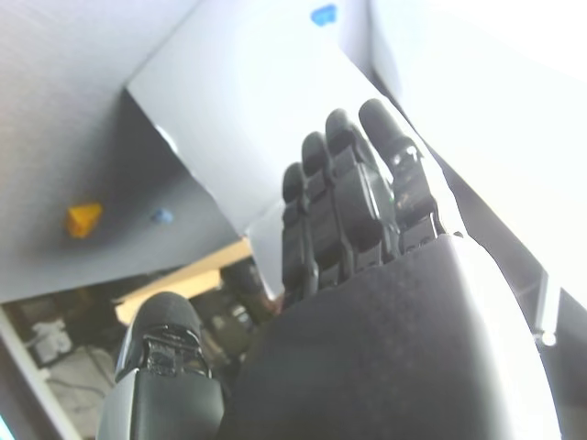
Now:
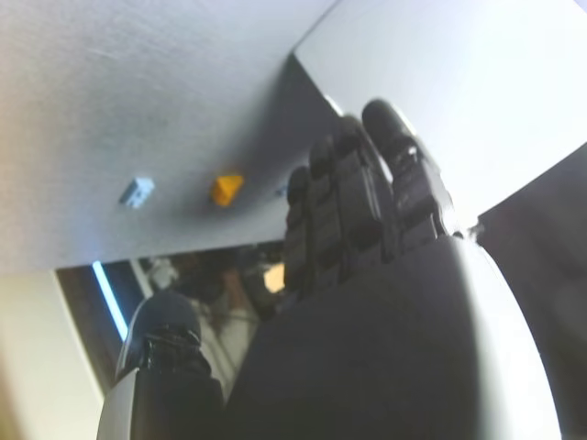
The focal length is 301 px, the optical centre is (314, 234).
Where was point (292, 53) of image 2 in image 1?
[124, 87]
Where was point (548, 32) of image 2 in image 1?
[318, 77]
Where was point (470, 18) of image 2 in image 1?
[264, 64]
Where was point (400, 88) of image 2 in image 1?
[217, 121]
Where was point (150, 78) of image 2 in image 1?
out of view
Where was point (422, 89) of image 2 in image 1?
[234, 122]
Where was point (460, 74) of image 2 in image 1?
[261, 110]
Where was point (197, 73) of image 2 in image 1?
[14, 108]
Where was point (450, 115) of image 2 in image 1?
[257, 144]
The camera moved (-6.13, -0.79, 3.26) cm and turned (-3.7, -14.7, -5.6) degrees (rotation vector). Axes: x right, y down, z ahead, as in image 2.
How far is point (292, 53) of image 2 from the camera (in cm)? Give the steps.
Match in image 1: (124, 87)
Lens distortion: small
With the camera's turn undone = (124, 87) rotated by (3.7, 14.7, 5.6) degrees = (229, 67)
Shift in x = 229 − 292 = -63 px
Pixels from centre = 229 − 314 = -85 px
Depth = (focal length × move right − pixels from centre × move ahead) ÷ shift = (301 × (-6.13) − (-85) × 3.26) ÷ (-63) = (-1845.13 − (-277.1)) ÷ (-63) = -1568.03 ÷ (-63) = 24.9 cm
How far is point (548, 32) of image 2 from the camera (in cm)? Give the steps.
Match in image 1: (318, 77)
Lens distortion: small
With the camera's turn undone = (318, 77) rotated by (3.7, 14.7, 5.6) degrees = (417, 49)
Shift in x = 417 − 548 = -131 px
Pixels from centre = 417 − 314 = 103 px
Depth = (focal length × move right − pixels from centre × move ahead) ÷ shift = (301 × (-6.13) − 103 × 3.26) ÷ (-131) = (-1845.13 − 335.78) ÷ (-131) = -2180.91 ÷ (-131) = 16.6 cm
